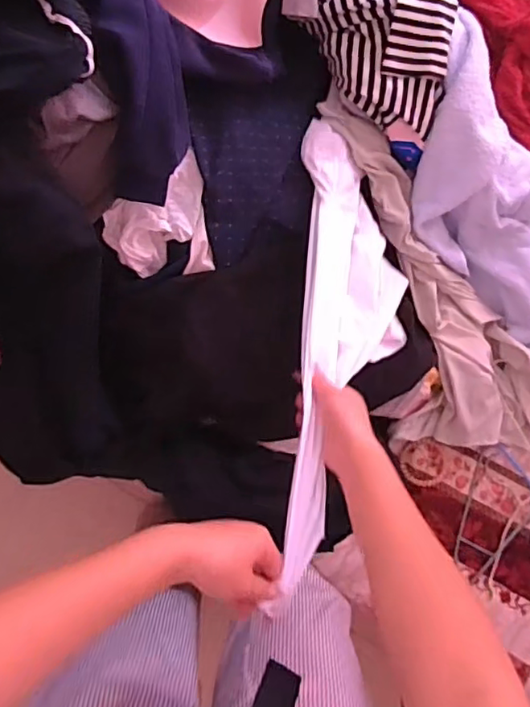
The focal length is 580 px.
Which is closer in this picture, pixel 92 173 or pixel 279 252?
pixel 92 173

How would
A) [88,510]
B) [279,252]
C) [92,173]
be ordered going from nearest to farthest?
[92,173] < [279,252] < [88,510]

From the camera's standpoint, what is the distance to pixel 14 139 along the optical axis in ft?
1.702

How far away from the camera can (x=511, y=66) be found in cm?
85.6

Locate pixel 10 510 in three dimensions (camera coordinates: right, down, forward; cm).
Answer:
(-59.8, 35.2, 148.1)

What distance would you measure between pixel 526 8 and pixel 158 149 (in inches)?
26.32

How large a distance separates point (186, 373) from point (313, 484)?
0.929 feet

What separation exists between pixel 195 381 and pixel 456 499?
431 millimetres

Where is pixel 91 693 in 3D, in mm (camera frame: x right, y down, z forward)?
(-166, 319, 634)

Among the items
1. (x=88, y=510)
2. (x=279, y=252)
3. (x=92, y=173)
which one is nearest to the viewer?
(x=92, y=173)

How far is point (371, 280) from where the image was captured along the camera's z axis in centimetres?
74.5

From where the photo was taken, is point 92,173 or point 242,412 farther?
point 242,412

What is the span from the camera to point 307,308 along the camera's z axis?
69.5 centimetres

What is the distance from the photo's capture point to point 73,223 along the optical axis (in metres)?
0.617

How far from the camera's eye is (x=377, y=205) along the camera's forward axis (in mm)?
815

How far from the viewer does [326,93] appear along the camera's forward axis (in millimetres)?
813

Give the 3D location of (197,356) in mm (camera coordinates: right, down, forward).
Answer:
(-92, -4, 820)

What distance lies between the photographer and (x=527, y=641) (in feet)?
2.988

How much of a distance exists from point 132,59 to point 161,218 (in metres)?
0.216

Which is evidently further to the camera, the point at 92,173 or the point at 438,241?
the point at 438,241

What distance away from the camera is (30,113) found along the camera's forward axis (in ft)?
1.685

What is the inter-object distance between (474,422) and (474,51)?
53.6cm

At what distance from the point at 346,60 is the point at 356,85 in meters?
0.039
